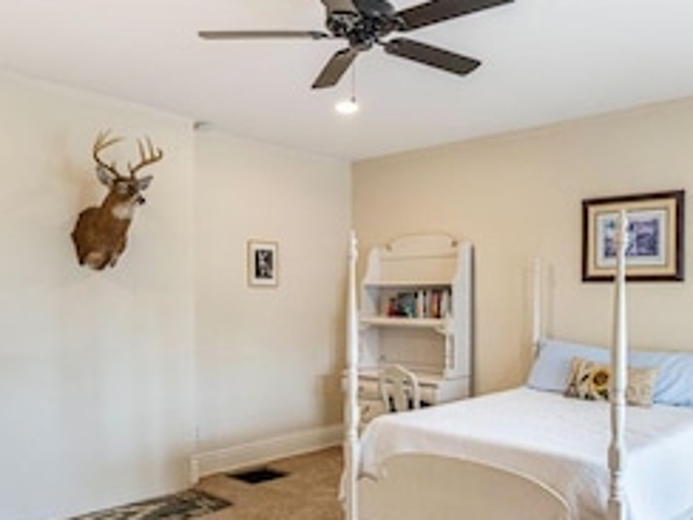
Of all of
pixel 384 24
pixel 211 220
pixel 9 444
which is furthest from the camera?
pixel 211 220

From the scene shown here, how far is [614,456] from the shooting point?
235cm

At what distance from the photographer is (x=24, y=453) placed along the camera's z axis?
12.9 ft

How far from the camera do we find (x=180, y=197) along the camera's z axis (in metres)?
4.70

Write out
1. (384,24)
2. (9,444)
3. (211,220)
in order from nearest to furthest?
(384,24) → (9,444) → (211,220)

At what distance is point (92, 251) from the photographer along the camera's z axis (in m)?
4.10

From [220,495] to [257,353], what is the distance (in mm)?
1315

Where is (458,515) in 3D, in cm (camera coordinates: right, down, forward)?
(49, 111, 283)

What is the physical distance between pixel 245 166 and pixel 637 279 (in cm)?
301

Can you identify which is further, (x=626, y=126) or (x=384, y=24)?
(x=626, y=126)

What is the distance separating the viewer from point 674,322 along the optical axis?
4176mm

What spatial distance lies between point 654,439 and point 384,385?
7.04ft

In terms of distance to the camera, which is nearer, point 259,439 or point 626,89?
point 626,89

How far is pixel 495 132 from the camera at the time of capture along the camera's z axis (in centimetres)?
511

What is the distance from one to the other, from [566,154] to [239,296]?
2.66 meters

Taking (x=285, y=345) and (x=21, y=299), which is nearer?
(x=21, y=299)

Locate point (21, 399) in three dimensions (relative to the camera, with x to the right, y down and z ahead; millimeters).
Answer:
(-1838, 817, 3944)

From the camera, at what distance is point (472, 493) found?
9.12 feet

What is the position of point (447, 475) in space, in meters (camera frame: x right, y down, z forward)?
(0.45, 0.95, 2.88)

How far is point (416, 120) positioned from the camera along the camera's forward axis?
4836mm

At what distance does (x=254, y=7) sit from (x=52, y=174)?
183cm

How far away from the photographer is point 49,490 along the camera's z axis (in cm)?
400

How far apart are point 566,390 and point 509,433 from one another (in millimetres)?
1353
